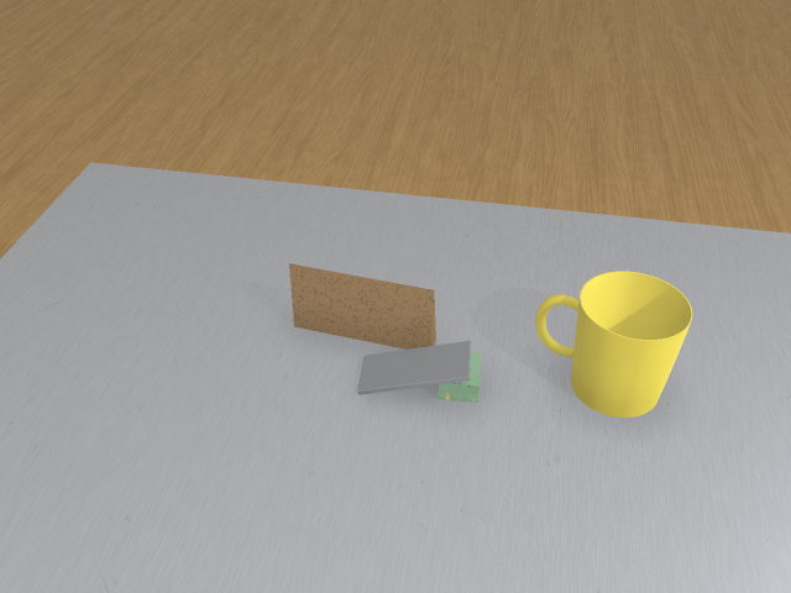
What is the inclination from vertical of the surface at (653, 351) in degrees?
3 degrees.

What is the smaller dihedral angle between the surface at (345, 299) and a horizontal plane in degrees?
90 degrees.

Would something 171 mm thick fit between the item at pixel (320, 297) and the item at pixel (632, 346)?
No.

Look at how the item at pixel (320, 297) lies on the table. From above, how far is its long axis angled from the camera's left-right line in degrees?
16 degrees.

